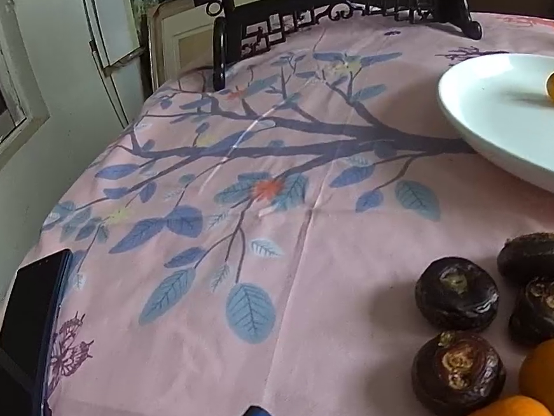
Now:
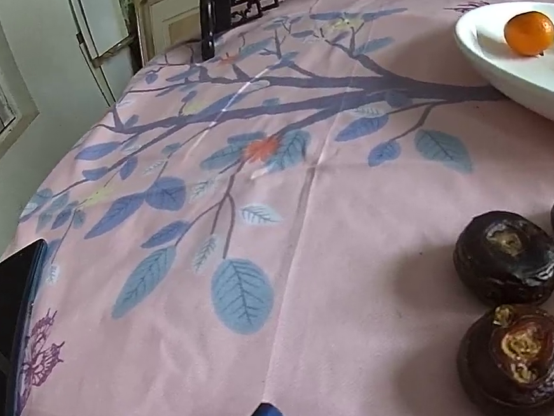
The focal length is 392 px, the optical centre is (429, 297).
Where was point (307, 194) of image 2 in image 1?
[305, 233]
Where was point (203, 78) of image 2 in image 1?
[214, 110]
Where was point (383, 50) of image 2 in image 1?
[376, 99]
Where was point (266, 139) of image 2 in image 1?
[271, 180]
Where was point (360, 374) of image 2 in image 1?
[339, 377]
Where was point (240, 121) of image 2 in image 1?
[248, 160]
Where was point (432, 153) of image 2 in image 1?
[409, 202]
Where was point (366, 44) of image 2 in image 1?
[361, 91]
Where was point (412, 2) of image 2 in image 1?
[407, 46]
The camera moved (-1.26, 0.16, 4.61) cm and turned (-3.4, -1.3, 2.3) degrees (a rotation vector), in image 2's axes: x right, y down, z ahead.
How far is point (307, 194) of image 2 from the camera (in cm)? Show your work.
Match in image 1: (305, 233)
Lens distortion: too large to triangulate
Depth by eye ≈ 18.8 cm
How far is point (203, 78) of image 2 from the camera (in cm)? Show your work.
Match in image 1: (214, 110)
Lens distortion: too large to triangulate
Depth by eye ≈ 30.9 cm
